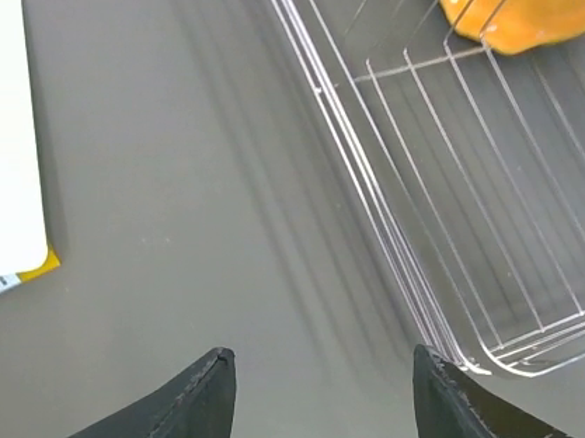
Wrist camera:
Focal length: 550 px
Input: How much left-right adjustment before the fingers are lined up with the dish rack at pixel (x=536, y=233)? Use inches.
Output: 5.7 in to the right
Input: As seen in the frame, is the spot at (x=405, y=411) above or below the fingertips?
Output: below
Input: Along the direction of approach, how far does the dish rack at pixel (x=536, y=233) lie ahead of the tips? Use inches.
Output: approx. 7.5 in
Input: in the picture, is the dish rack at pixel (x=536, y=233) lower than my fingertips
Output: no
